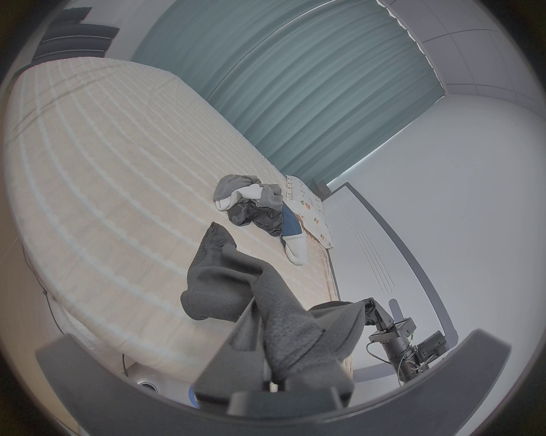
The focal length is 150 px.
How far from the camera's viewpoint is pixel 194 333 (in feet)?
0.68

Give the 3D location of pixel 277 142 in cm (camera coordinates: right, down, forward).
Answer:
(5.6, -84.0, 154.6)

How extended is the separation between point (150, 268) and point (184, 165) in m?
0.36

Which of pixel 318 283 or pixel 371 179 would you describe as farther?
pixel 371 179

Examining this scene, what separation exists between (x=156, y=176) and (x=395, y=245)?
1.04 metres

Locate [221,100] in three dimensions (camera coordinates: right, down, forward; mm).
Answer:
(-557, -1303, 1313)

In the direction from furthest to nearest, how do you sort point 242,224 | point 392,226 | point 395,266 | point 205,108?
point 205,108 → point 392,226 → point 395,266 → point 242,224

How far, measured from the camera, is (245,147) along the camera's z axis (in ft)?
3.46

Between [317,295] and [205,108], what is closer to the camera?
[317,295]

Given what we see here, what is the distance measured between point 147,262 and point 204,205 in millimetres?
237

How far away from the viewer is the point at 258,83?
47.36 inches

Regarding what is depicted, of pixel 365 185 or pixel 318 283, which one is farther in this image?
pixel 365 185

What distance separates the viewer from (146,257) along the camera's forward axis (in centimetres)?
22.1

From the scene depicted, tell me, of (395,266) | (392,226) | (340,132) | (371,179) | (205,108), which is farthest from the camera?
(340,132)

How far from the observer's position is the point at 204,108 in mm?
924

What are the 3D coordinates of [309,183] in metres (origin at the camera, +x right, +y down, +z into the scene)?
(0.464, -0.433, 1.792)

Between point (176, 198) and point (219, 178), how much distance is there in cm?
23.8

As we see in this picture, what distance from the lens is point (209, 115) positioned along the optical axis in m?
0.89

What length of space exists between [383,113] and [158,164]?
2065 millimetres

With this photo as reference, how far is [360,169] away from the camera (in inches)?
55.27

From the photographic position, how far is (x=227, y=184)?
18.98 inches

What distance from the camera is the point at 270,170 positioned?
46.26 inches

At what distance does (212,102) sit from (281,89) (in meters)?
0.78
